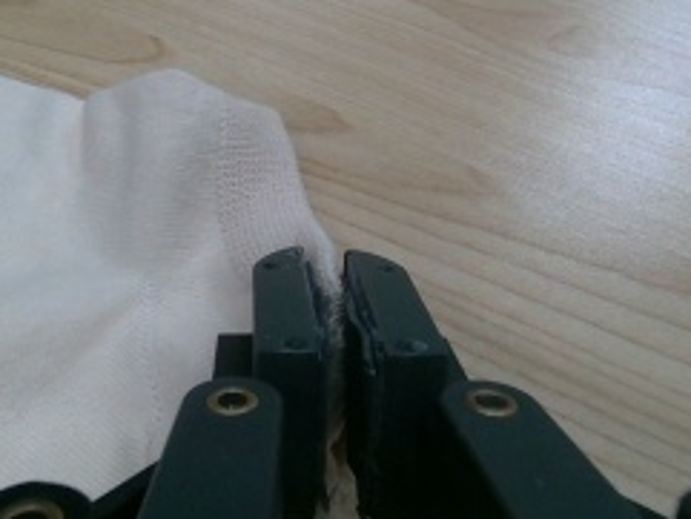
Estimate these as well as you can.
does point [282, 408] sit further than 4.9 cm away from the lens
yep
